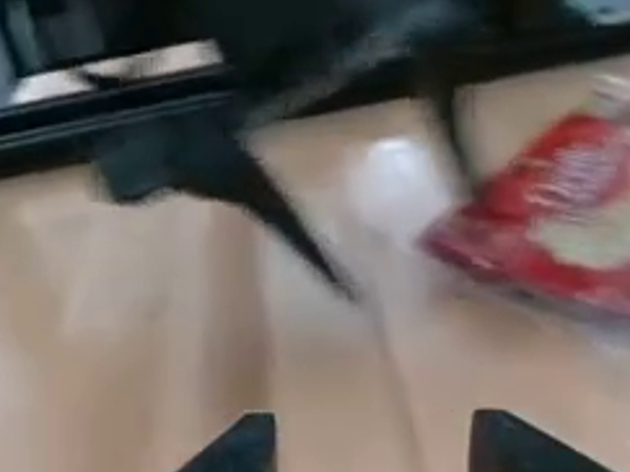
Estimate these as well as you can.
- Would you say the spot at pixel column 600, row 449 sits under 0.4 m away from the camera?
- yes
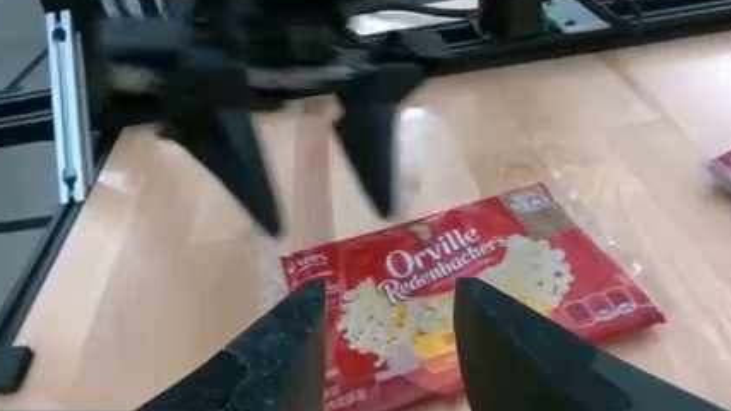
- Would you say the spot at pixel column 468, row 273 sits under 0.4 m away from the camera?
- yes
